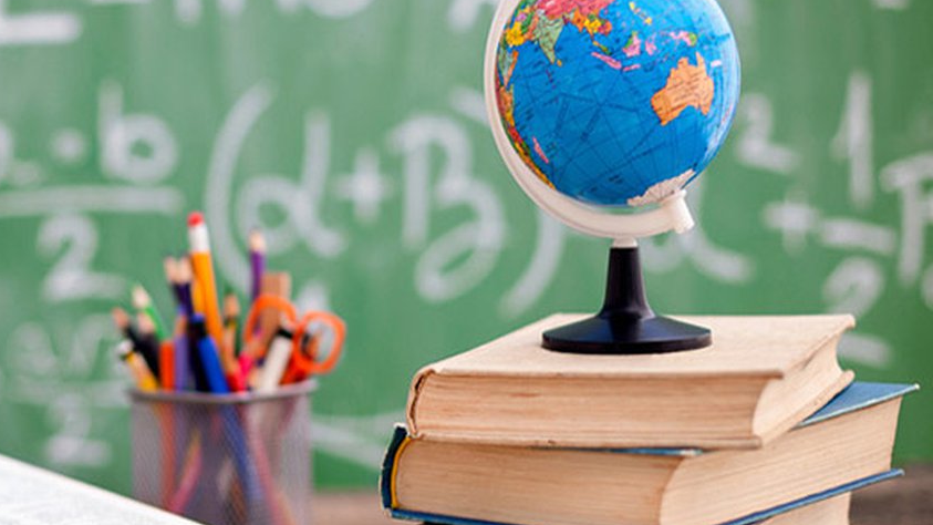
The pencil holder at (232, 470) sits 118.1 cm from the camera.
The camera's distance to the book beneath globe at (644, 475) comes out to 91.1 cm.
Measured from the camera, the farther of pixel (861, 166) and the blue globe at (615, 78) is pixel (861, 166).
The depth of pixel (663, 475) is 90.6 cm.
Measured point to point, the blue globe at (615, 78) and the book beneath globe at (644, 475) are 15.6 cm apart.
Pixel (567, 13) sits 93.3 cm from the camera.
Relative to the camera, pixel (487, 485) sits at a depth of 95.6 cm.
